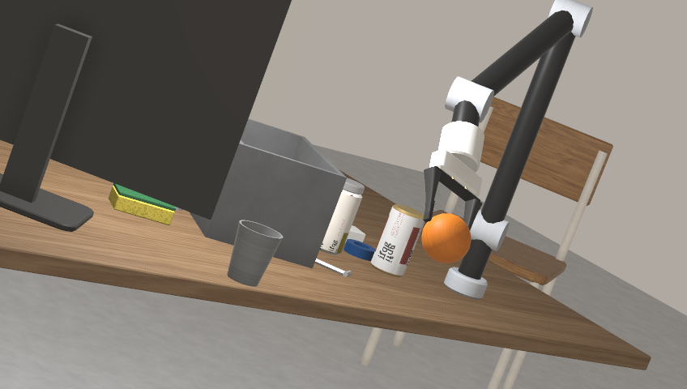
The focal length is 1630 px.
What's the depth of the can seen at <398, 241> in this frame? 2.98 meters
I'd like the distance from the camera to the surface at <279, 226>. 2.77 meters
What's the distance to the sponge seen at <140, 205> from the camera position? 2.70 meters
